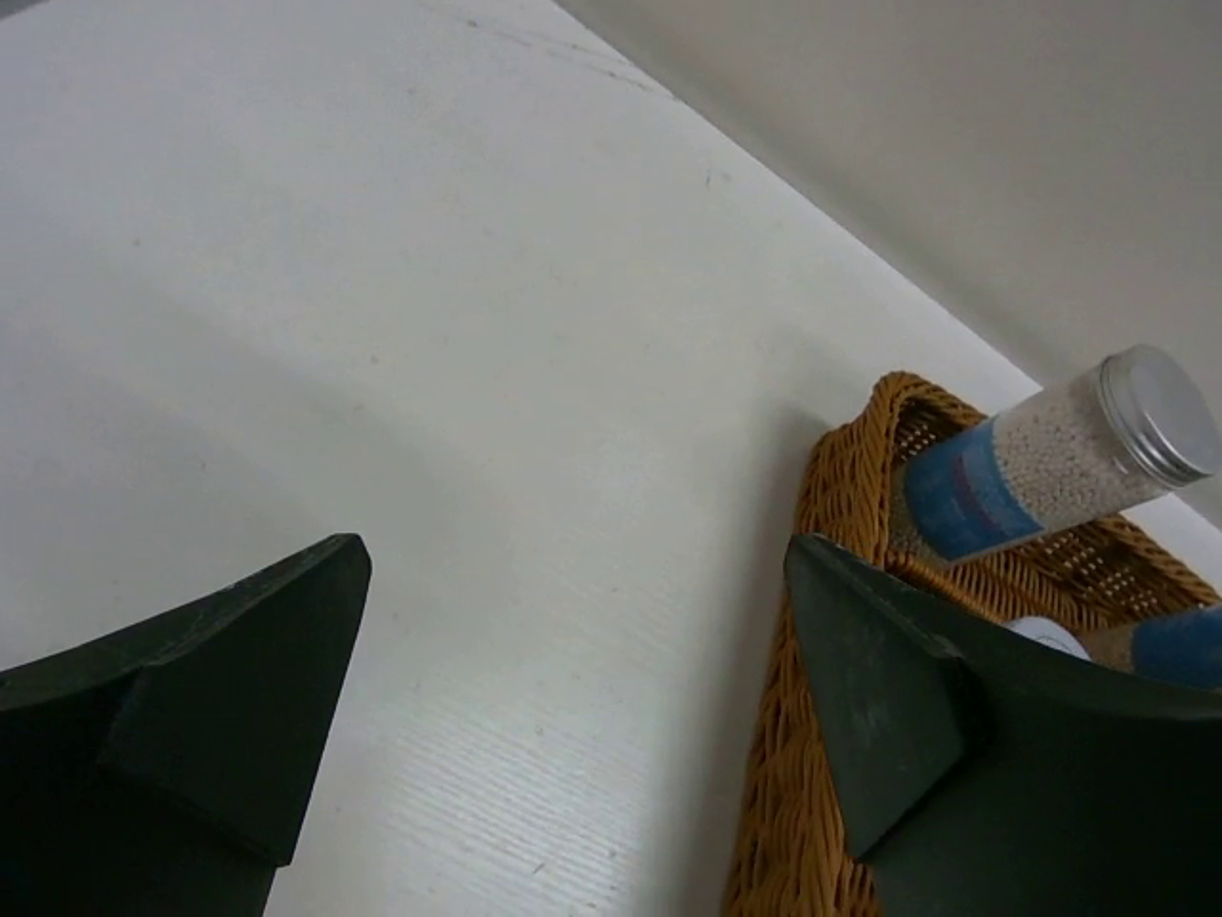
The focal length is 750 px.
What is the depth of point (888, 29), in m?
0.49
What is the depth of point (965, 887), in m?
0.08
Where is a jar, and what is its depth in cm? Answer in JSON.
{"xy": [1100, 444], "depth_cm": 28.7}
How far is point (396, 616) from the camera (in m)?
0.27
